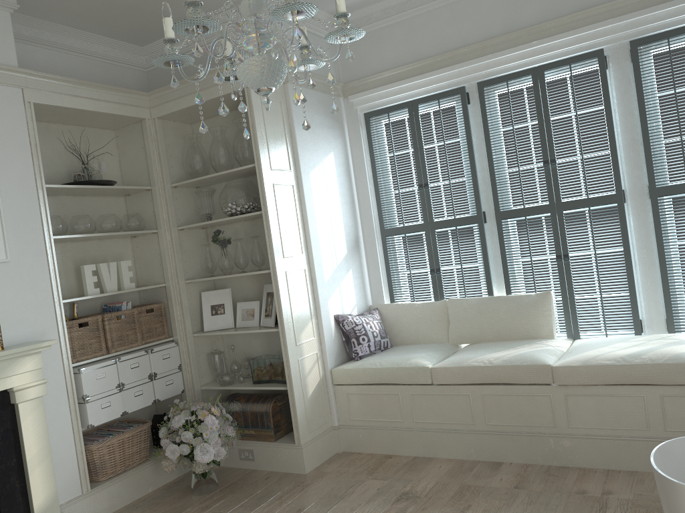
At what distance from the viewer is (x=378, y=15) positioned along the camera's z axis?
185 inches

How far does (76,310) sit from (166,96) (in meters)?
1.66

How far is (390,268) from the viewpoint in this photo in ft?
15.9

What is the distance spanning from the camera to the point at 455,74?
14.6ft

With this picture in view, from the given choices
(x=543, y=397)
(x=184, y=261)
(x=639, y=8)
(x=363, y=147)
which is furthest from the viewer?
(x=363, y=147)

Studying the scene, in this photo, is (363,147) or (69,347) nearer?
(69,347)

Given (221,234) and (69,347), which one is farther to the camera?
(221,234)

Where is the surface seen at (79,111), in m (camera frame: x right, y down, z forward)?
(-1.77, -0.98, 3.98)

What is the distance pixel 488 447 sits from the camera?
3760 mm

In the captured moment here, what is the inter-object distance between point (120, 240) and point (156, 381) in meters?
1.14

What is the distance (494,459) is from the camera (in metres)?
3.75

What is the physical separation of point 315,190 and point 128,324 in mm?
1645

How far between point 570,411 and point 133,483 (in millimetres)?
2834

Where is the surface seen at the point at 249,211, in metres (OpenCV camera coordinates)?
(-0.67, -0.32, 4.24)

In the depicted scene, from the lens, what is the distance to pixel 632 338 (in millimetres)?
3754

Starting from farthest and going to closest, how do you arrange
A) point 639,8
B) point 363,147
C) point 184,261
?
point 363,147, point 184,261, point 639,8

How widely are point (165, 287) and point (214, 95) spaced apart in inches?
58.1

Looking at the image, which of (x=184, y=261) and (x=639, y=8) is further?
(x=184, y=261)

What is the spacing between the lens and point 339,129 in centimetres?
483

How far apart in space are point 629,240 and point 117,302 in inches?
139

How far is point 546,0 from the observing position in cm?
409

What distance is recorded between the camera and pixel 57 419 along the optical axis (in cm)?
356

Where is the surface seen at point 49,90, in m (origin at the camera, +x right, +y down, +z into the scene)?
(-1.85, -1.05, 3.75)
